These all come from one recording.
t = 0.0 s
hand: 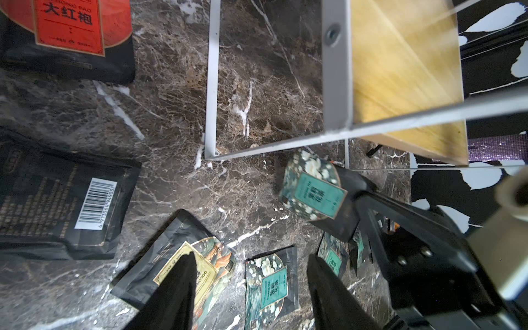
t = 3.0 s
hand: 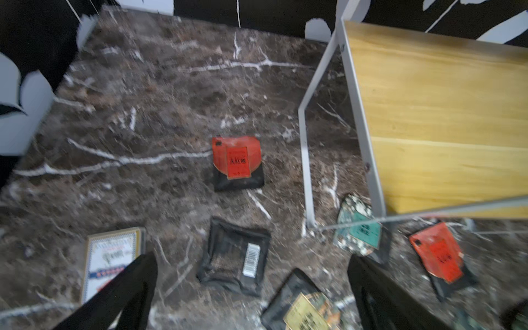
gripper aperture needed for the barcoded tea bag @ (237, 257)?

0.089 m

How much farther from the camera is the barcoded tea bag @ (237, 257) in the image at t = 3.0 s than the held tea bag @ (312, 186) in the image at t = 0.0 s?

0.055 m

